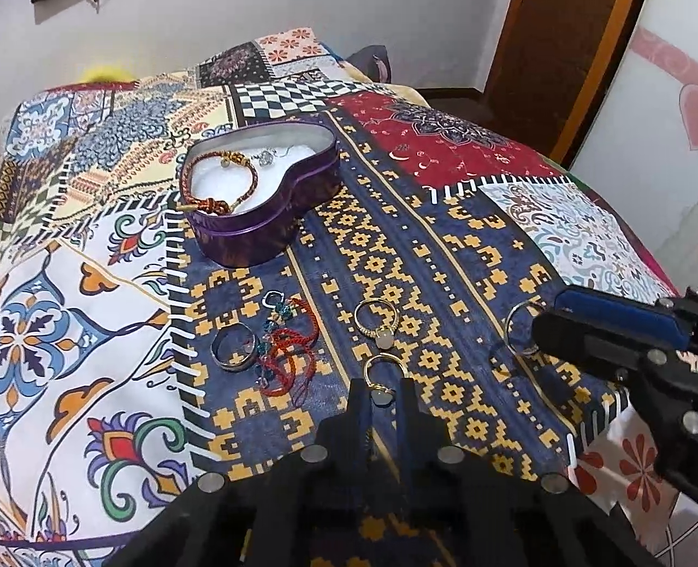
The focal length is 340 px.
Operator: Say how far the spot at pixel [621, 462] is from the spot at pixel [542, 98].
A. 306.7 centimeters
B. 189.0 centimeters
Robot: B.
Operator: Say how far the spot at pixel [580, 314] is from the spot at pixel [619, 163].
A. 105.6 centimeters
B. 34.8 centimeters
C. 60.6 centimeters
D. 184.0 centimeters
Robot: A.
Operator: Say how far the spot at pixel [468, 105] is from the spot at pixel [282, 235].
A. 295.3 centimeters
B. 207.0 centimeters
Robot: B.
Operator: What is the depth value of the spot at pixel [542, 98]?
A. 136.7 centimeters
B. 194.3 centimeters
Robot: A.
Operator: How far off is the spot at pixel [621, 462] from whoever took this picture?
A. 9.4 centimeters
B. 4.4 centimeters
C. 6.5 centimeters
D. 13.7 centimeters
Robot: A.
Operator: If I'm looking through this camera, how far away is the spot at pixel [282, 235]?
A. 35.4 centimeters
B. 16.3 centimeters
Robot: B.
